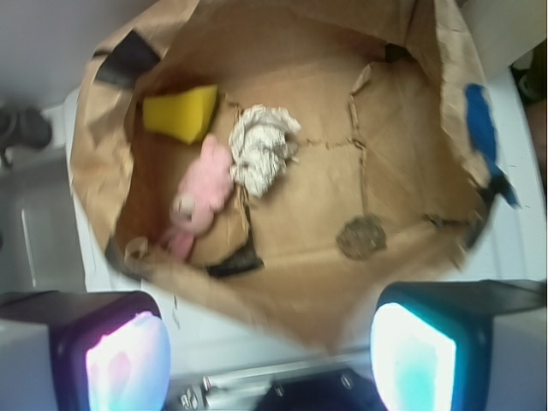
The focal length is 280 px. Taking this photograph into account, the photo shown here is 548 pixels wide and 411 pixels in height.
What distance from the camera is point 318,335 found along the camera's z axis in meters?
0.131

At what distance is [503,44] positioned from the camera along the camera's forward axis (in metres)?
0.214

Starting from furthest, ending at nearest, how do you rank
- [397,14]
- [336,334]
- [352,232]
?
[352,232] → [397,14] → [336,334]

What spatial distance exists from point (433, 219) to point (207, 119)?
0.206 meters

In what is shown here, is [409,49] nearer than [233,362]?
Yes

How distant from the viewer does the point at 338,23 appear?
20.8 cm

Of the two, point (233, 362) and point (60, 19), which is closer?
point (60, 19)

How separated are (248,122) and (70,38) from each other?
0.171 m

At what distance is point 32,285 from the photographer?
33.7 centimetres

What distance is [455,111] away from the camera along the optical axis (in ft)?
0.489

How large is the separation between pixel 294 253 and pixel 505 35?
0.852 feet

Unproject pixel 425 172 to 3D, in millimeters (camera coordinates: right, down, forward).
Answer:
(146, -33, 244)

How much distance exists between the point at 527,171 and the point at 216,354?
340 millimetres

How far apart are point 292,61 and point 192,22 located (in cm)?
10.9

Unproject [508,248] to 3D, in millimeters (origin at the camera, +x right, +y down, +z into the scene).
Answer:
(227, 36, 241)

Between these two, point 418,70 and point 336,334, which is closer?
point 336,334

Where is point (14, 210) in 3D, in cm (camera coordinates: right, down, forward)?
(-30.9, 0.1, 33.2)

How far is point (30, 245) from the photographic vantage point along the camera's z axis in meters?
0.339

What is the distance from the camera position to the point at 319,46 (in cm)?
24.9

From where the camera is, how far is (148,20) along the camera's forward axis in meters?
0.167

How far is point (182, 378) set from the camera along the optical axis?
25.6 centimetres

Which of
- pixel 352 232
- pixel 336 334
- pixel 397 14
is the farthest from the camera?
pixel 352 232

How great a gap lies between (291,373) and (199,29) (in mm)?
293
